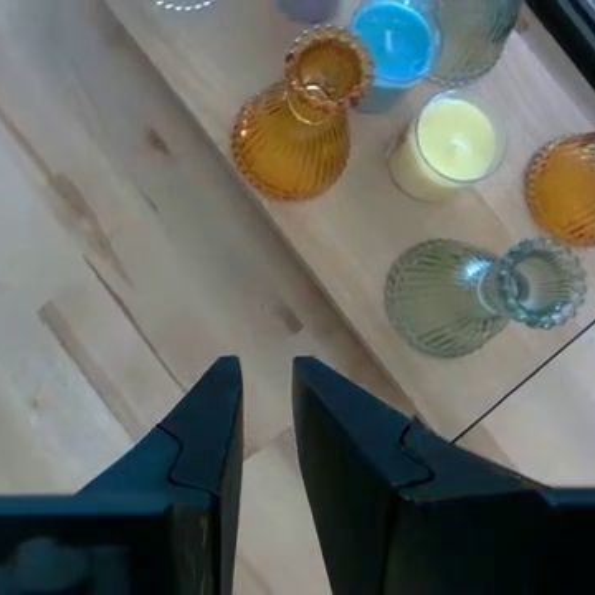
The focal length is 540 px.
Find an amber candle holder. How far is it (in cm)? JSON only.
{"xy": [290, 141], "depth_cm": 27.4}
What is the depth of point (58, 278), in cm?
34.3
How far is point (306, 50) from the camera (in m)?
0.227
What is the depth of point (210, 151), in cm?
35.7
